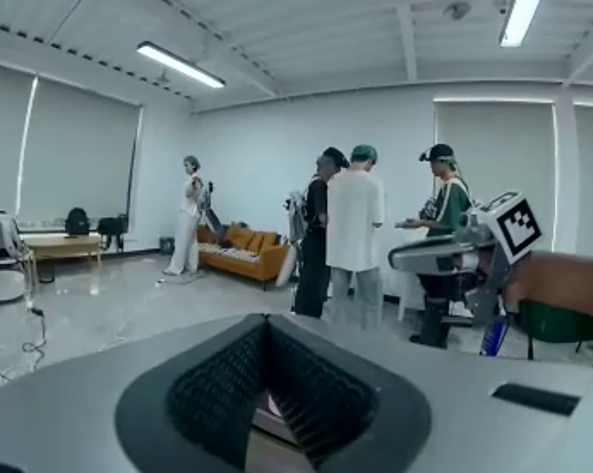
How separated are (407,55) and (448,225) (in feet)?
6.117

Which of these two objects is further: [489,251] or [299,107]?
[299,107]

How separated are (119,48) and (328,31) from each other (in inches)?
107.78

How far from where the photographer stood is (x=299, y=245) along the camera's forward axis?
7.849ft

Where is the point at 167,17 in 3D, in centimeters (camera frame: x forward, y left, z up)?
(170.6, 121.0, 202.0)

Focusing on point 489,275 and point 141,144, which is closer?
point 489,275

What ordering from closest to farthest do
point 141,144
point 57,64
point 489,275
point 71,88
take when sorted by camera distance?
1. point 489,275
2. point 57,64
3. point 71,88
4. point 141,144

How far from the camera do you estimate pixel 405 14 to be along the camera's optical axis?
1582mm

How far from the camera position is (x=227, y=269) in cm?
373.6

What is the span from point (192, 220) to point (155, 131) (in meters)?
2.023

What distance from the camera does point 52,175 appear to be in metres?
2.791

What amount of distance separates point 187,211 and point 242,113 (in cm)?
202.7

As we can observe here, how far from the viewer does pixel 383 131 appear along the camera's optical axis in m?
3.258

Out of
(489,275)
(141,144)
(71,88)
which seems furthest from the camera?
(141,144)

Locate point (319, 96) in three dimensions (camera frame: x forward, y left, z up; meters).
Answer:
(3.551, -0.383, 2.104)

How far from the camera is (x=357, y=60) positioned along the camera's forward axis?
109.66 inches

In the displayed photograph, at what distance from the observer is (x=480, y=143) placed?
111.90 inches

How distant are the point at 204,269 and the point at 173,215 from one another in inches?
60.12

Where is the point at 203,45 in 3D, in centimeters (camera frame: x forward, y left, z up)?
(218.2, 99.3, 202.9)

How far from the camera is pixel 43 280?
2.337 meters

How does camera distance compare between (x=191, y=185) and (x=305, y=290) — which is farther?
(x=191, y=185)

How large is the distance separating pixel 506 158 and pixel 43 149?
6.313 meters

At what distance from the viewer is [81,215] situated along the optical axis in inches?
126.11
